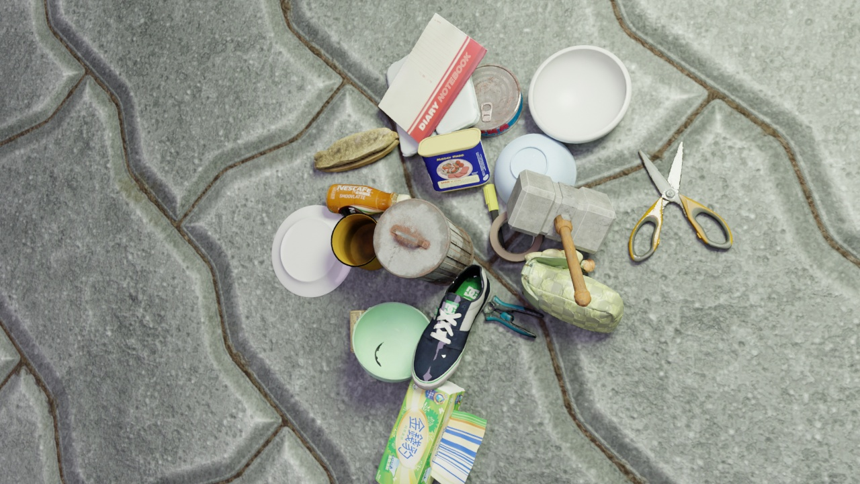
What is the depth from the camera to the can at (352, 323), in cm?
117.8
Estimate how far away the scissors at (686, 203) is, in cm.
105.0
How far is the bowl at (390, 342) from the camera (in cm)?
112.2
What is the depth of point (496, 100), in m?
1.144
